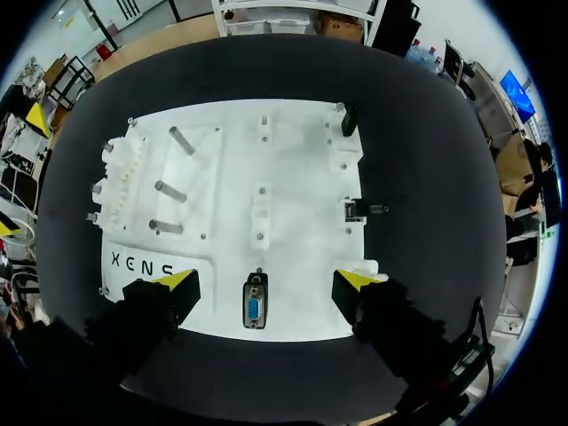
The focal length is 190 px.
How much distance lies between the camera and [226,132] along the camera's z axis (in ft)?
0.604

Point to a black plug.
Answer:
(348, 120)

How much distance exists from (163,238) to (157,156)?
0.311ft

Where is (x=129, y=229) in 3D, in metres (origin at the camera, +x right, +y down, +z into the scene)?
(-0.160, 0.024, 0.162)

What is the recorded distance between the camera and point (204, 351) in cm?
13.9

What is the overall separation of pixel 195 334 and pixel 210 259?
8.3cm

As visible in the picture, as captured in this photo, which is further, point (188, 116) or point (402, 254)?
point (188, 116)

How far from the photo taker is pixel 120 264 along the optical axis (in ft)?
0.505

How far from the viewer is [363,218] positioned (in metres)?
0.144

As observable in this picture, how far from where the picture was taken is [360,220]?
146 millimetres

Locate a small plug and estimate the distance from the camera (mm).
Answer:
[355, 211], 139 mm

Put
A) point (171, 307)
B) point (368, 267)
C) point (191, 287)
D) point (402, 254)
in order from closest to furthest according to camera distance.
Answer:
point (171, 307) < point (191, 287) < point (368, 267) < point (402, 254)

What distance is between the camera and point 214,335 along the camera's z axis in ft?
0.465

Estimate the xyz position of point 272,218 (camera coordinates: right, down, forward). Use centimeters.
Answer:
(-0.1, 1.0, 16.2)

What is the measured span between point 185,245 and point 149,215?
0.183 ft

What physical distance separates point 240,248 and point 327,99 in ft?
0.644

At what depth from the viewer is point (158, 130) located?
190 millimetres

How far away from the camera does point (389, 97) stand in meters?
0.201
